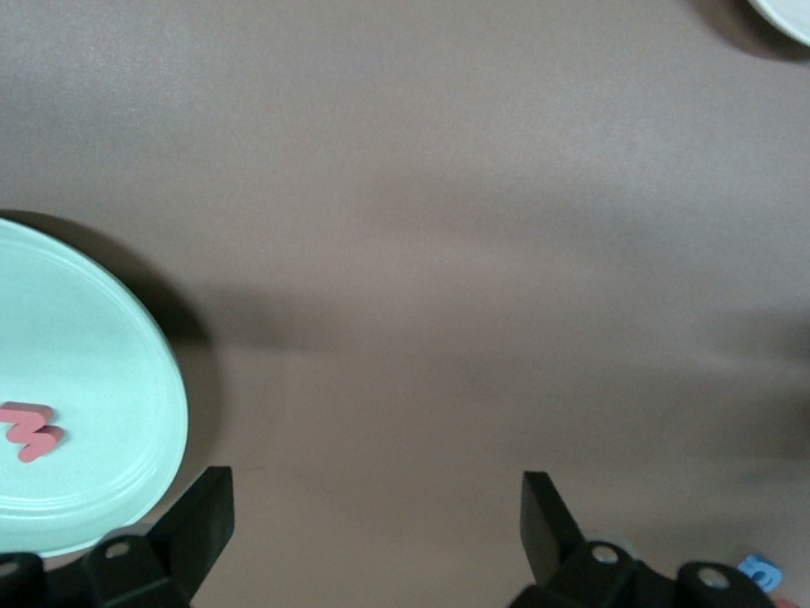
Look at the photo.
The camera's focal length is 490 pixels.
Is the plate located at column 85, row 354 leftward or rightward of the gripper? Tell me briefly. Should be left.
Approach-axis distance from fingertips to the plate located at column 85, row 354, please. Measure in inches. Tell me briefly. Still 4.1 inches.
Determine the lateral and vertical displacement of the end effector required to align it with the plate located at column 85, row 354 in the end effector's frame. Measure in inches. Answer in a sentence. Shift 6.6 inches left and 1.1 inches up.
